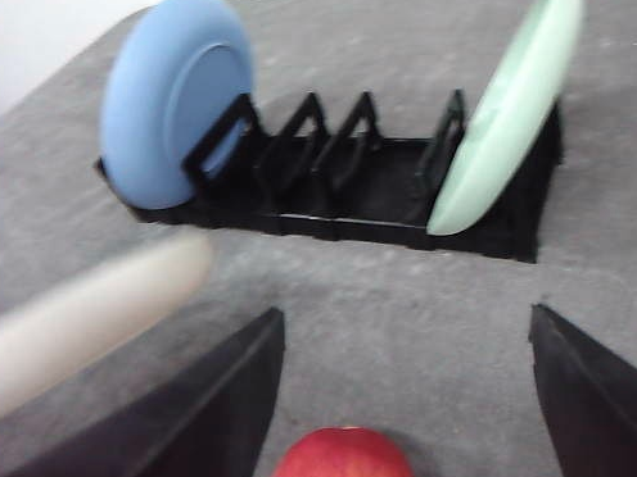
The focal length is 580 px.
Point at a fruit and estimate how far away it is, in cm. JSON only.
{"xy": [335, 460], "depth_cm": 28.8}
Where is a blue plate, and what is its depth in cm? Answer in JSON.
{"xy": [181, 67], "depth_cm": 46.8}
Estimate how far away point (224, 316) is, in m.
0.462
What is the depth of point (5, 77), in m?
1.308
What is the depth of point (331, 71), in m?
0.695
